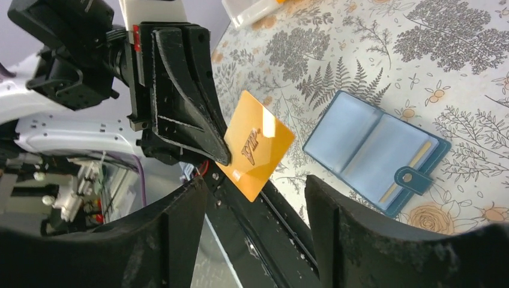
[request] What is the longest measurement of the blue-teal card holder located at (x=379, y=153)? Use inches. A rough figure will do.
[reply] 6 in
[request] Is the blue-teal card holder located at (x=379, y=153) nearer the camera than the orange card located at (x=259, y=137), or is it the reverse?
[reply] The orange card
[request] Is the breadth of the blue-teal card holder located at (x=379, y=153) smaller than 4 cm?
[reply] No
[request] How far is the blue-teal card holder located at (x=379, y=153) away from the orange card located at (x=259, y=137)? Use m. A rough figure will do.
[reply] 0.19 m
